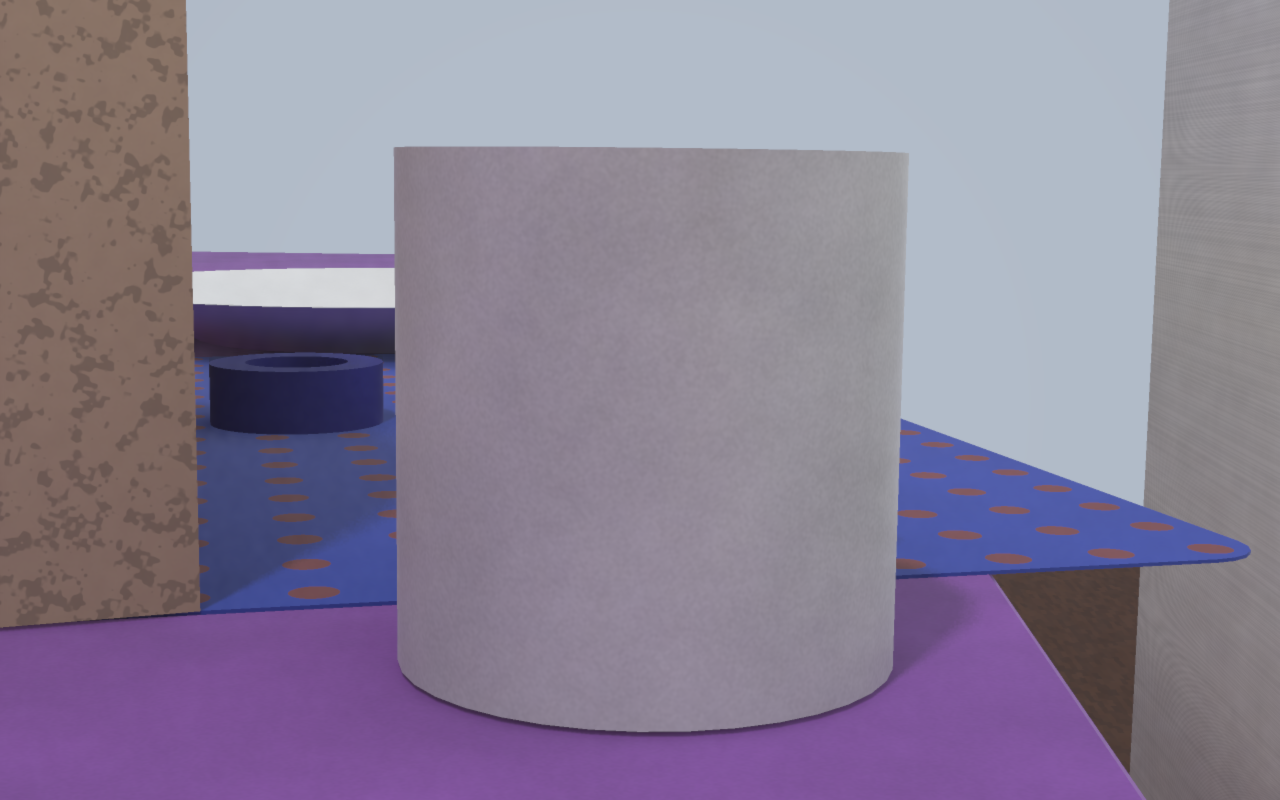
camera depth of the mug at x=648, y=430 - 9.5 inches
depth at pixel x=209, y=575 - 13.3 inches
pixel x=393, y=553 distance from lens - 14.2 inches
